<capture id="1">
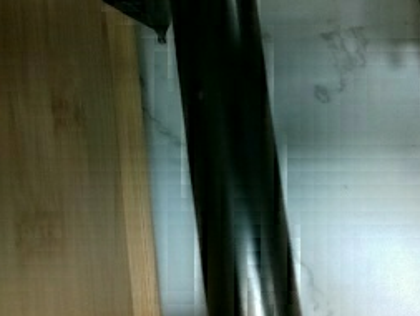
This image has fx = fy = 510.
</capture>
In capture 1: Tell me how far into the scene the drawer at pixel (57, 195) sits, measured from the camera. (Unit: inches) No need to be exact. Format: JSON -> {"estimate_in": 5}
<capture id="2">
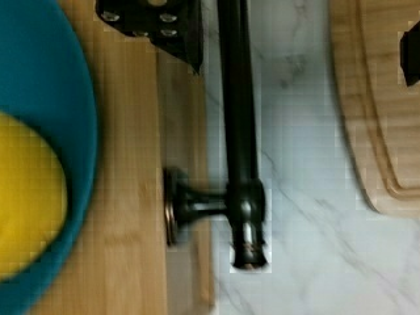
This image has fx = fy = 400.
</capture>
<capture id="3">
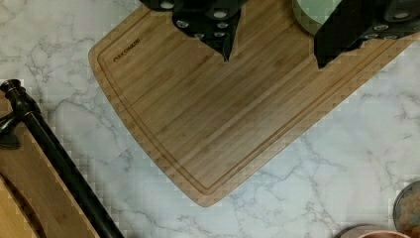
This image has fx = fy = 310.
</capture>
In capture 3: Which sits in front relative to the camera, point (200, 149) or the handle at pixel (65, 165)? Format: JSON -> {"estimate": "handle at pixel (65, 165)"}
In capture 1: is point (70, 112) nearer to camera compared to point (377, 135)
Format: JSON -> {"estimate": true}
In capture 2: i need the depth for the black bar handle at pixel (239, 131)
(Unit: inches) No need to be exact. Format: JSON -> {"estimate_in": 10}
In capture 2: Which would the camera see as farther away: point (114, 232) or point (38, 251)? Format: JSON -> {"estimate": "point (114, 232)"}
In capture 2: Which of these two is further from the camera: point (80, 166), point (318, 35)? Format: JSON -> {"estimate": "point (318, 35)"}
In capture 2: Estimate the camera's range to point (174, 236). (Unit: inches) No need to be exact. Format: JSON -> {"estimate_in": 10}
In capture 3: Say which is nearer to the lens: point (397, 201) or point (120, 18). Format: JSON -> {"estimate": "point (397, 201)"}
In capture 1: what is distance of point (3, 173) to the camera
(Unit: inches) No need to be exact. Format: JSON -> {"estimate_in": 5}
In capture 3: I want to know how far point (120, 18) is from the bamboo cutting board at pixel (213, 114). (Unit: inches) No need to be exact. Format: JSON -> {"estimate_in": 8}
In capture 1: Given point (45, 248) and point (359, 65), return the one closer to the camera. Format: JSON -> {"estimate": "point (45, 248)"}
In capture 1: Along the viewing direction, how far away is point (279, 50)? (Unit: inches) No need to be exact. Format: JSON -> {"estimate_in": 8}
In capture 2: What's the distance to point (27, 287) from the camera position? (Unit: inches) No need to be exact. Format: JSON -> {"estimate_in": 9}
